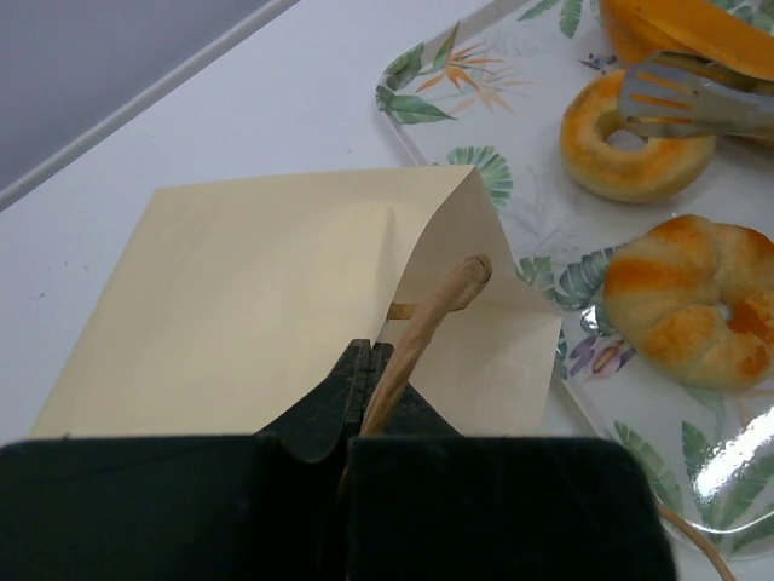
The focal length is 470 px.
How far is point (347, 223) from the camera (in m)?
0.207
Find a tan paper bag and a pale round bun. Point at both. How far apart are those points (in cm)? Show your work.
Tan paper bag: at (246, 281), depth: about 22.4 cm
Pale round bun: at (670, 279), depth: about 27.5 cm
Difference across the image: about 23.3 cm
Depth difference = 27.5 - 22.4 = 5.1 cm
Distance = sqrt(difference across the image^2 + depth difference^2) = sqrt(23.3^2 + 5.1^2) = 23.9 cm
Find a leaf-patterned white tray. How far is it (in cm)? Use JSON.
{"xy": [479, 96], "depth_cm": 40.8}
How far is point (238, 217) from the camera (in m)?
0.246
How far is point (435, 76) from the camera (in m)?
0.426
